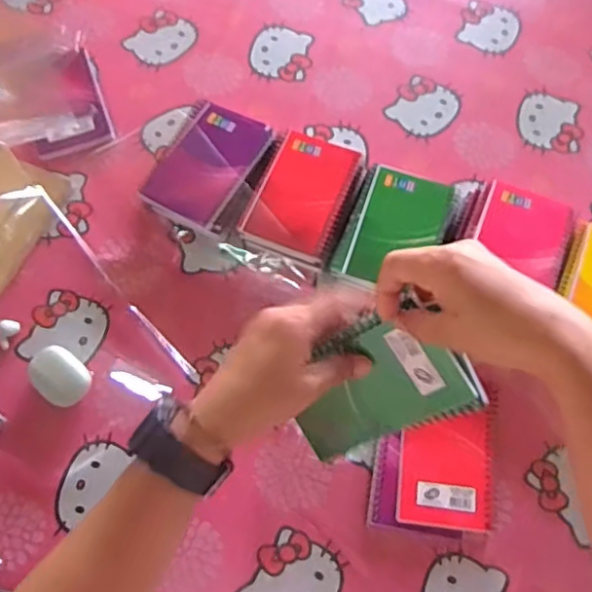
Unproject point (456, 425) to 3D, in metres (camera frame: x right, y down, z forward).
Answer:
(0.142, 0.116, 0.535)

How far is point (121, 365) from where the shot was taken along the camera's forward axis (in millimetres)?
565

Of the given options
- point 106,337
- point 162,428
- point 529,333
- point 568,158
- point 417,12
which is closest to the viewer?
point 529,333

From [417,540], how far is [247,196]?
1.181ft

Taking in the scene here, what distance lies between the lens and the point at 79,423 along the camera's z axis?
21.24 inches

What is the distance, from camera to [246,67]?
2.294 ft

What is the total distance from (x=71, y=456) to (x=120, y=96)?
38.7cm

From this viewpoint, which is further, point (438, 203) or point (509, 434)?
point (438, 203)

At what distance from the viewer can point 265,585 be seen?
49.7 centimetres

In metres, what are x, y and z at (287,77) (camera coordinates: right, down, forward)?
(-0.010, -0.253, 0.696)

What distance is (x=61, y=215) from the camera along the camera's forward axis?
60.6 centimetres

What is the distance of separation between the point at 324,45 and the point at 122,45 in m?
0.238

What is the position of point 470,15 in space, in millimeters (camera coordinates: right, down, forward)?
(215, -345, 739)

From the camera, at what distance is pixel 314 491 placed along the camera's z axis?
527mm

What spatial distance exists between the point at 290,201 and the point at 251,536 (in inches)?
12.34

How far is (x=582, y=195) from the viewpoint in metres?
0.646

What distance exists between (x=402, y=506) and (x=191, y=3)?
0.622 m

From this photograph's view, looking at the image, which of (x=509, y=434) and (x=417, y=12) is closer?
(x=509, y=434)

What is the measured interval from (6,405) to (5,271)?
0.423 ft

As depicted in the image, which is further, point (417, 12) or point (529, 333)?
point (417, 12)

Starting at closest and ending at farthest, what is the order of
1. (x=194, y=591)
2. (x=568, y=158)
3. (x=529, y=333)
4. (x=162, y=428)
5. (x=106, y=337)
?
(x=529, y=333) → (x=162, y=428) → (x=194, y=591) → (x=106, y=337) → (x=568, y=158)

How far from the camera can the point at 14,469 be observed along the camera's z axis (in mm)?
525

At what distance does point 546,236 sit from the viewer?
582 millimetres
